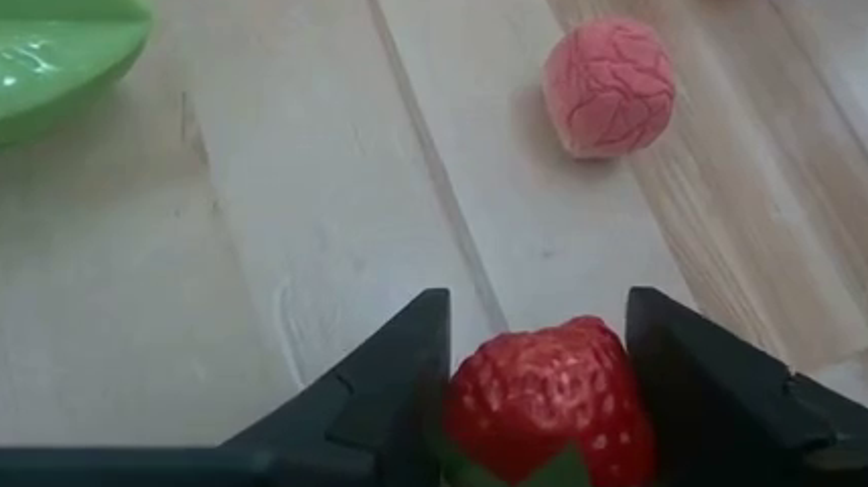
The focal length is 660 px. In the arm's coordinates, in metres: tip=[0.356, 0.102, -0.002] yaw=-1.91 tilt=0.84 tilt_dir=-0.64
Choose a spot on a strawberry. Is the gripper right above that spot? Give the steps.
Strawberry: pixel (550, 410)
Where the gripper would land: (503, 337)
Offset right in the image: about -0.007 m (as if seen from straight overhead; perspective puts the point's pixel right of the landing spot)
Offset up in the image: about -0.017 m
Image right, in the arm's axes = (cos(yaw), sin(yaw)) = (cos(-1.91), sin(-1.91)) = (-0.333, -0.943)
Image up, in the arm's axes = (-sin(yaw), cos(yaw)) = (0.943, -0.333)
Move = offset right * image right + offset up * image up = -0.007 * (-0.333, -0.943) + (-0.017) * (0.943, -0.333) = (-0.014, 0.012) m
New position = tip + move = (0.356, 0.102) + (-0.014, 0.012) = (0.342, 0.114) m
Length of the move = sqrt((-0.014)^2 + 0.012^2) = 0.018 m
Lined up (within 0.02 m)? 0.018 < 0.02, so yes
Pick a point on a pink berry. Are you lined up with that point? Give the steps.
Pink berry: pixel (609, 88)
Where the gripper would land: (503, 337)
Offset right in the image: about 0.015 m
Offset up in the image: about 0.045 m
Image right, in the arm's axes = (cos(yaw), sin(yaw)) = (cos(-1.91), sin(-1.91)) = (-0.333, -0.943)
Image up, in the arm's axes = (-sin(yaw), cos(yaw)) = (0.943, -0.333)
Move = offset right * image right + offset up * image up = 0.015 * (-0.333, -0.943) + 0.045 * (0.943, -0.333) = (0.037, -0.029) m
New position = tip + move = (0.356, 0.102) + (0.037, -0.029) = (0.393, 0.073) m
Length of the move = sqrt(0.037^2 + (-0.029)^2) = 0.047 m
Lined up (within 0.02 m)? 0.047 >= 0.02, so no
